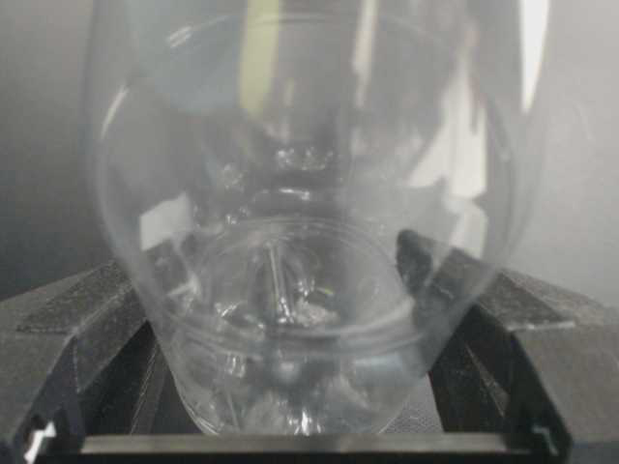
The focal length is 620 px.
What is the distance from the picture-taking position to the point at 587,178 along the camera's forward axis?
0.735 ft

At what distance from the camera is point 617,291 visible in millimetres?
212

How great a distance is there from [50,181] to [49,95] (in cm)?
3.1

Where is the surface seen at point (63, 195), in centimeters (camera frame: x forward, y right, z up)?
(20.1, -7.7, 1.1)

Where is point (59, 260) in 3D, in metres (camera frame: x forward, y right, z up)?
(0.191, -0.074, -0.010)

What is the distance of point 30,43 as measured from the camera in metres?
0.209

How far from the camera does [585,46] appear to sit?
230 millimetres

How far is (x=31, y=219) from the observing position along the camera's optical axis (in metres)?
0.196

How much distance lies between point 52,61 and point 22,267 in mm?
72

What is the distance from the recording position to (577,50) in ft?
0.756

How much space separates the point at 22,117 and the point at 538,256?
0.184 metres

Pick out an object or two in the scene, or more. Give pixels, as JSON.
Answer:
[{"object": "bottle", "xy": [310, 241]}]

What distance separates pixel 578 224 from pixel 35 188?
187mm

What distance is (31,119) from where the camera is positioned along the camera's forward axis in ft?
0.681

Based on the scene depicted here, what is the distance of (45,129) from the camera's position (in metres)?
0.208
